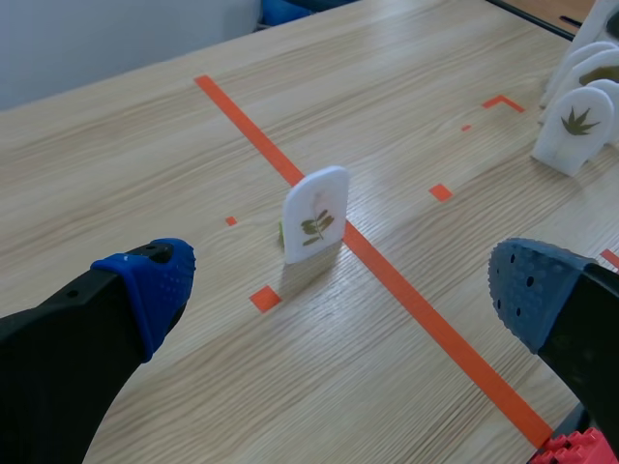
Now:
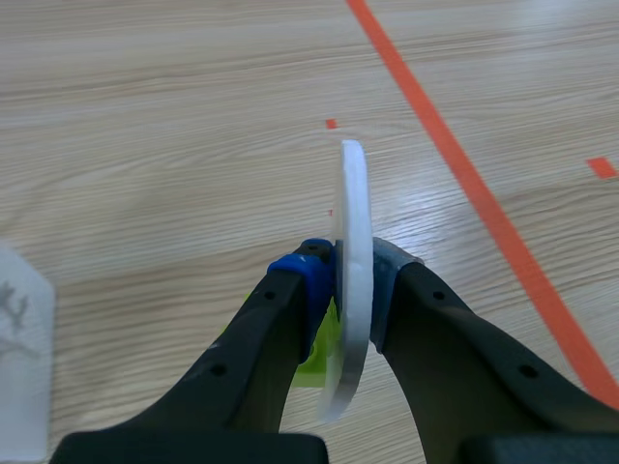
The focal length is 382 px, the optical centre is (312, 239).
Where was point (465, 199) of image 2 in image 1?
[350, 253]
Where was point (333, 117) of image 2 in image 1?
[231, 214]
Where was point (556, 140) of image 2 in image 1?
[405, 180]
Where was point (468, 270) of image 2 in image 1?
[365, 309]
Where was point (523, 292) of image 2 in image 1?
[407, 312]
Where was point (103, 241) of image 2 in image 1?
hidden
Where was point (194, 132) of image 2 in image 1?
hidden
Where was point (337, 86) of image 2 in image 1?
[226, 185]
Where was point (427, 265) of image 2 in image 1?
[333, 315]
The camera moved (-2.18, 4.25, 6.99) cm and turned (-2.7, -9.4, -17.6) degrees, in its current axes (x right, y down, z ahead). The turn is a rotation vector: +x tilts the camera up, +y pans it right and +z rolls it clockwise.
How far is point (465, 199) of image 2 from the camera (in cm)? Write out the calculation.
In image 1: (350, 253)
Lens distortion: small
Without the rotation = (350, 253) rotated by (2.7, 9.4, 17.6) degrees = (410, 256)
Parallax in y = 256 - 199 = 57 px
Pixels from centre = 256 - 239 = 17 px
Depth = (focal length * move down - pixels from centre * move ahead) / parallax = (382 * 4.25 - 17 * 6.99) / 57 = (1623.5 - 118.83) / 57 = 1504.67 / 57 = 26.4 cm
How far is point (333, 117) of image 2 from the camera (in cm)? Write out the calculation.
In image 1: (231, 214)
Lens distortion: small
Without the rotation = (231, 214) rotated by (2.7, 9.4, 17.6) degrees = (307, 183)
Parallax in y = 183 - 117 = 66 px
Pixels from centre = 183 - 239 = -56 px
Depth = (focal length * move down - pixels from centre * move ahead) / parallax = (382 * 4.25 - (-56) * 6.99) / 66 = (1623.5 - (-391.44)) / 66 = 2014.94 / 66 = 30.5 cm
